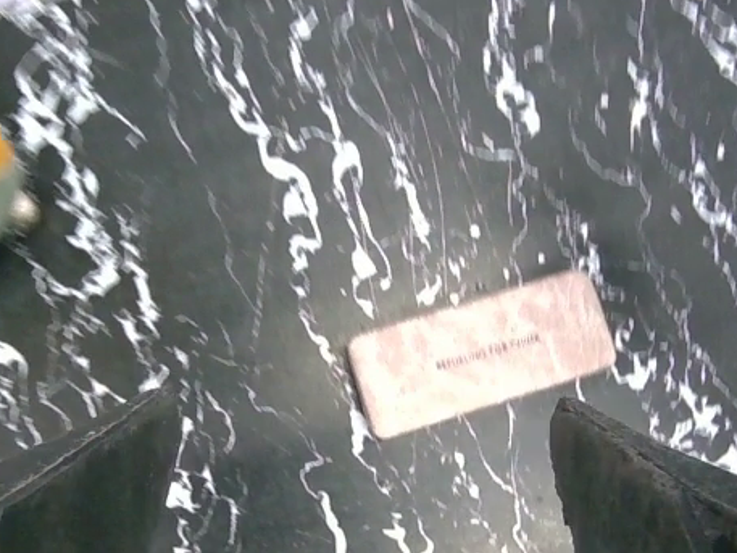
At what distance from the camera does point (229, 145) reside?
0.442 m

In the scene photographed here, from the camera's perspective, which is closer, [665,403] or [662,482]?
[662,482]

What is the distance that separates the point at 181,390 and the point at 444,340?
0.567ft

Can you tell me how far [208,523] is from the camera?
39.0 centimetres

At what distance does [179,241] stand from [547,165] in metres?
0.259

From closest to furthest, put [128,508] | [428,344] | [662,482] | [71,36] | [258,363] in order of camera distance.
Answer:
[662,482] < [128,508] < [428,344] < [258,363] < [71,36]

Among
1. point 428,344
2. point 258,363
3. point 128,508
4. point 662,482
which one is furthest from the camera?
point 258,363

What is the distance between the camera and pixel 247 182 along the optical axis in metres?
0.437

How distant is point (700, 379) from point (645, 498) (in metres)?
0.381

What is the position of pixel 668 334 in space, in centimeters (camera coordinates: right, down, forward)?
(20.5, 4.0, 43.0)

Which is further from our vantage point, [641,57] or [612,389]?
[641,57]

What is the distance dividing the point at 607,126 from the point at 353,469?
0.299 metres

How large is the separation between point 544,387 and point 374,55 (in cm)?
26.0

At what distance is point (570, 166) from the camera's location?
0.451 meters

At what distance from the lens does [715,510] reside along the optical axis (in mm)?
78

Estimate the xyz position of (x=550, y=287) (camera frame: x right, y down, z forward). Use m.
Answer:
(0.114, 0.008, 0.397)

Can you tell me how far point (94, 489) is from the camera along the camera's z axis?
0.102 meters

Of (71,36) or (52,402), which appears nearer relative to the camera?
(52,402)

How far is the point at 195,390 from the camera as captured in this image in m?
0.407

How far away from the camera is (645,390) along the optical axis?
42.2 cm

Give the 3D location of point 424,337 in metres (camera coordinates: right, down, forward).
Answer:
(0.034, 0.038, 0.386)

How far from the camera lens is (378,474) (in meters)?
0.402

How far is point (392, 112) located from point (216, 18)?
0.142m
